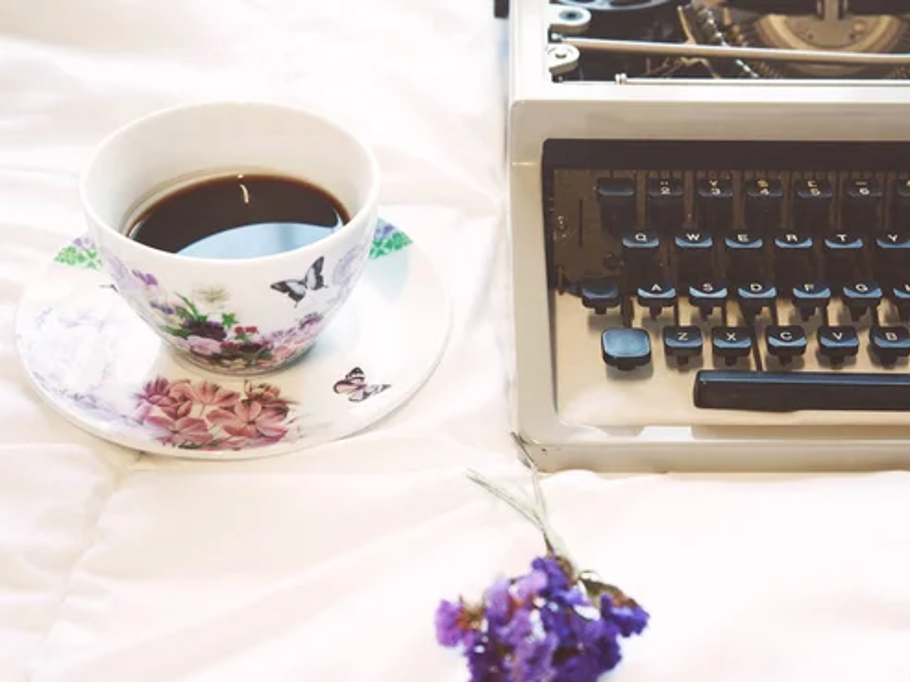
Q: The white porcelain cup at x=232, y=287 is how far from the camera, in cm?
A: 56.8 centimetres
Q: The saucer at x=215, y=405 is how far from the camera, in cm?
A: 60.4 centimetres
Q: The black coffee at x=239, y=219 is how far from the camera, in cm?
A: 61.7 centimetres
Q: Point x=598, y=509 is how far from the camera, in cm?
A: 59.1 centimetres
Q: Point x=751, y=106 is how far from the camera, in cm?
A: 63.0 centimetres
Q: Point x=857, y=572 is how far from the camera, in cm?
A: 57.2 centimetres
